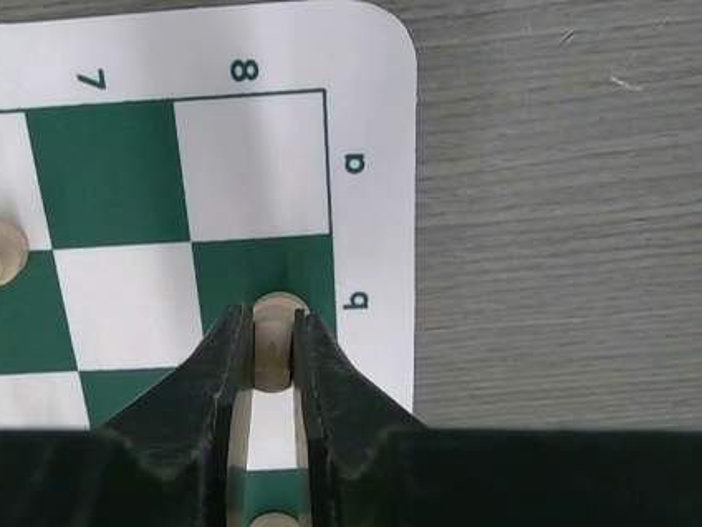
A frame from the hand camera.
[request] Estimate how far from the lens point 313,439 is. Roughly is fine. Don't use digits.
[reply] eight centimetres
[request] Assess if point 164,53 is at a larger distance from the camera than point 673,512.
[reply] yes
[request] Tell me the distance between the camera and point 505,345. Roughly is fine. Don't use digits.
[reply] nineteen centimetres
[request] how far past point 487,204 is point 697,380, depth-wise
Roughly is fine. Don't use digits.
[reply] three centimetres
[request] Camera-to-point 605,0 range? Roughly is fine. Don't use digits.
[reply] sixteen centimetres
[request] Please give distance of point 313,439 from point 605,0. Roughly is fine. Don't use digits.
[reply] thirteen centimetres
